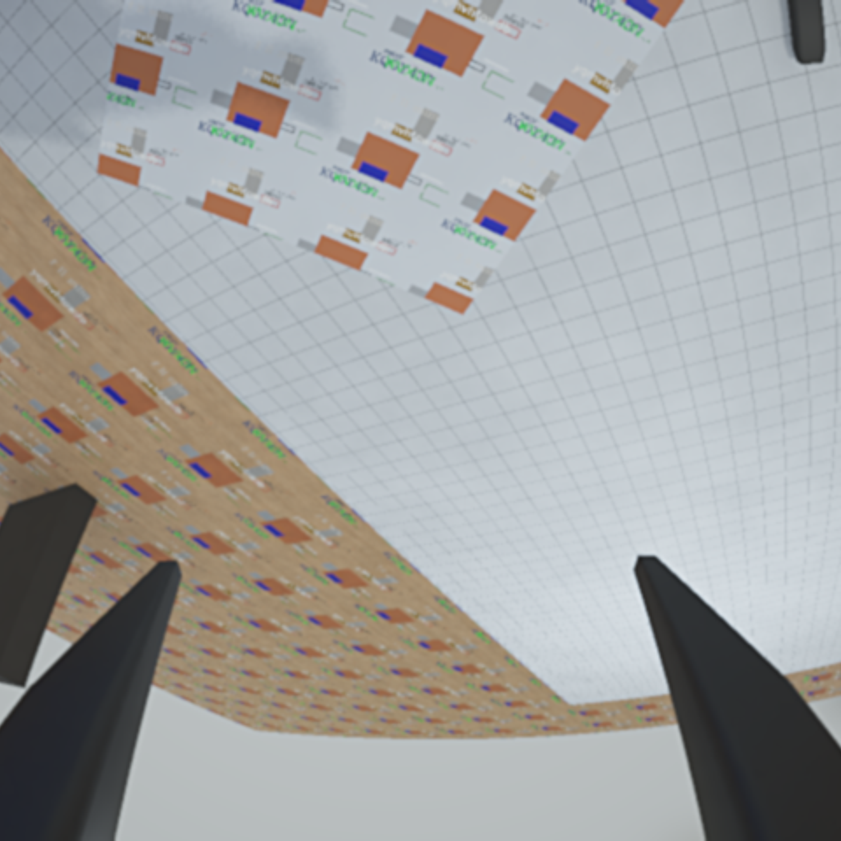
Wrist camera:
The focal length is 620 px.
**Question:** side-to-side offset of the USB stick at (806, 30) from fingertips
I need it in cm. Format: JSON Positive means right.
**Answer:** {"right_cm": 15.8}

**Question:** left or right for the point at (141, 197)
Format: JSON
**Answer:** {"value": "left"}

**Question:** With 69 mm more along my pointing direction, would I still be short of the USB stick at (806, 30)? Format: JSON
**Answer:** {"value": true}

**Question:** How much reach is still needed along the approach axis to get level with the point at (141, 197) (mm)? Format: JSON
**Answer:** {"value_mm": 216}

